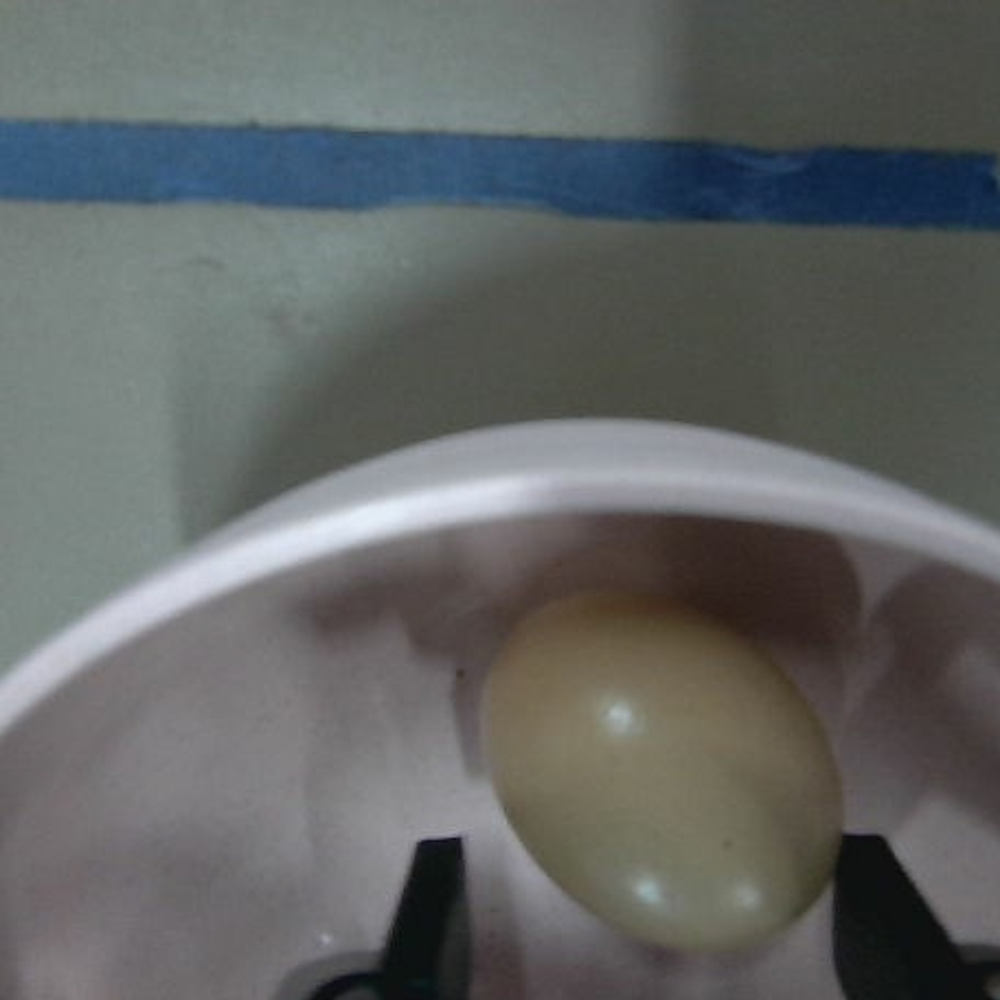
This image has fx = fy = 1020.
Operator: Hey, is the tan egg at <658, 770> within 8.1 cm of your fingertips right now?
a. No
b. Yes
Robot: b
